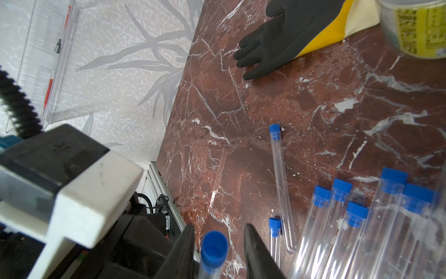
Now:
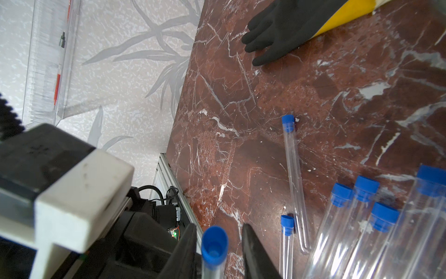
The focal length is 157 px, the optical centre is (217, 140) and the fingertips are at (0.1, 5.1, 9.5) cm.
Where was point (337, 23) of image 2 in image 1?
[315, 47]
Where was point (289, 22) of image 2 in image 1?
[275, 43]
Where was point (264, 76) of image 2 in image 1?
[253, 89]
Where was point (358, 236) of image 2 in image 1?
[336, 233]
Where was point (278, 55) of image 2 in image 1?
[266, 71]
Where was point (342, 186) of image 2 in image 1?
[321, 188]
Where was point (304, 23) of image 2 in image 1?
[288, 45]
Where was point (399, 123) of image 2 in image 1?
[366, 132]
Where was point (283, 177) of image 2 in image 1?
[270, 181]
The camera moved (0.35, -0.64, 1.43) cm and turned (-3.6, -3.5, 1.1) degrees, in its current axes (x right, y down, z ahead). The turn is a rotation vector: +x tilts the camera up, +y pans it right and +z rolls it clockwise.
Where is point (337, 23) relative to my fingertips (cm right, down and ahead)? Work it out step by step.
Match in image 1: (315, 47)
Lens distortion: small
Without the rotation = (315, 47) rotated by (3.6, 3.5, -1.1) degrees = (331, 27)
Disparity in x = 331 - 337 = -6 px, too small to triangulate
Depth: about 18.1 cm
Right of the camera: about 13.9 cm
Down from the camera: about -12.6 cm
Offset = (right, down, depth) - fingertips = (13.9, -12.6, 18.1) - (0.1, 5.1, 9.5) = (13.8, -17.7, 8.6) cm
Between the fingers? no
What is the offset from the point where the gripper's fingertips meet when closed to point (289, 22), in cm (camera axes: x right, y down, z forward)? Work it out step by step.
Match in image 1: (275, 43)
Lens distortion: small
Without the rotation = (275, 43) rotated by (3.6, 3.5, -1.1) degrees = (287, 25)
Disparity in y = 25 - 22 = 3 px, too small to triangulate
Depth: about 22.1 cm
Right of the camera: about 10.1 cm
Down from the camera: about -15.5 cm
Offset = (right, down, depth) - fingertips = (10.1, -15.5, 22.1) - (0.1, 5.1, 9.5) = (10.0, -20.6, 12.6) cm
Between the fingers? no
